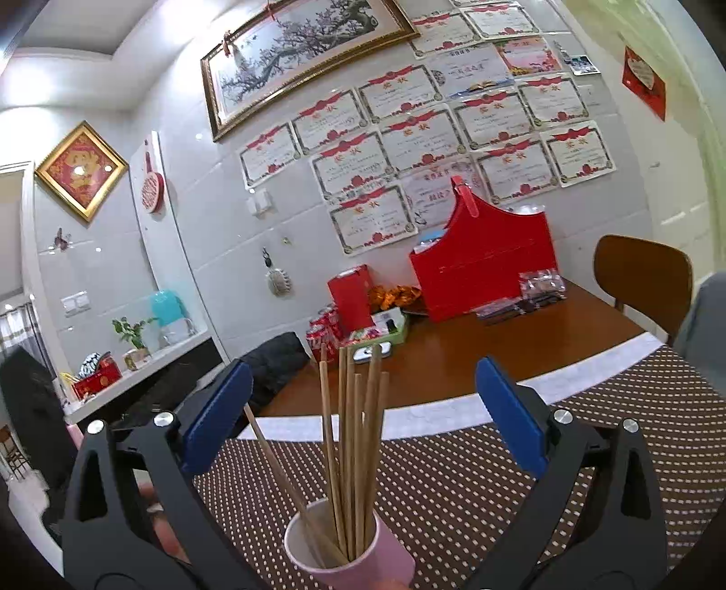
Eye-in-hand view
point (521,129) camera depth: 741 millimeters
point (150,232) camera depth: 1250 millimeters
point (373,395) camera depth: 180 millimeters
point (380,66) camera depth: 806 millimeters
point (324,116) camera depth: 907 millimeters
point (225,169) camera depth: 1063 millimeters
